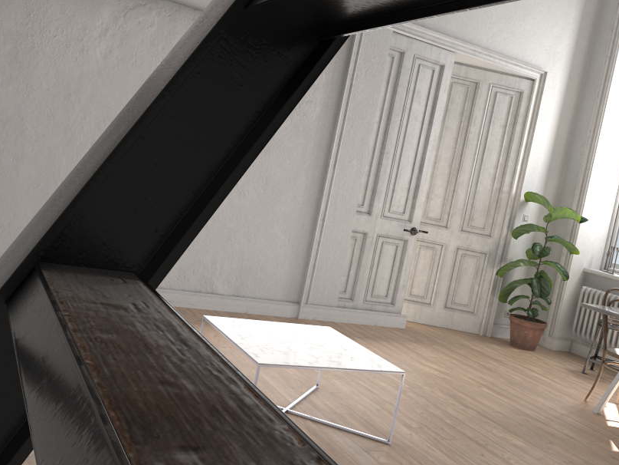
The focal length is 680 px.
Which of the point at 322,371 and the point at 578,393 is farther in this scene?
the point at 578,393

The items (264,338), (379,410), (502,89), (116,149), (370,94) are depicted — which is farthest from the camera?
(502,89)

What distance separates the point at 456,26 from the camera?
21.9 ft

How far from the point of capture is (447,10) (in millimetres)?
364

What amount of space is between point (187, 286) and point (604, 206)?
15.2ft

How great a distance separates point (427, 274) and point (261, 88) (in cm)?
703

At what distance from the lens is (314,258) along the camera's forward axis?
6.36m

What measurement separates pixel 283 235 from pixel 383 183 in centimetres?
116

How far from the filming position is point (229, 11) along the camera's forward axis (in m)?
0.45

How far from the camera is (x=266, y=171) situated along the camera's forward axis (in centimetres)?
601

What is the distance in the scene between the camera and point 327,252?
6.42 metres

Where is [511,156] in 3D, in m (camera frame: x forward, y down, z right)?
(7.30, -0.81, 2.17)

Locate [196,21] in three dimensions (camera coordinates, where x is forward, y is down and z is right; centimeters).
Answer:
(51, -16, -9)

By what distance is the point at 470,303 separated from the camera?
7.43 meters

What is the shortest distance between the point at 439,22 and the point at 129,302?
668cm

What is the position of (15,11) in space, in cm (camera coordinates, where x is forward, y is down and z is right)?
(494, -161, -215)

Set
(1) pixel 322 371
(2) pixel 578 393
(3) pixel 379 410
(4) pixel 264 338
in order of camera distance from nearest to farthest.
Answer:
1. (4) pixel 264 338
2. (3) pixel 379 410
3. (1) pixel 322 371
4. (2) pixel 578 393

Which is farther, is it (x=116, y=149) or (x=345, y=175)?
(x=345, y=175)

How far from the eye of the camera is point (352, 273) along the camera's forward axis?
6.63 meters

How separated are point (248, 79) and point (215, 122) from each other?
1.6 inches

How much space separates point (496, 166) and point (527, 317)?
1630 millimetres

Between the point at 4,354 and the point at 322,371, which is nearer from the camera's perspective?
the point at 4,354

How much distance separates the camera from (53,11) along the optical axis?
5044 mm
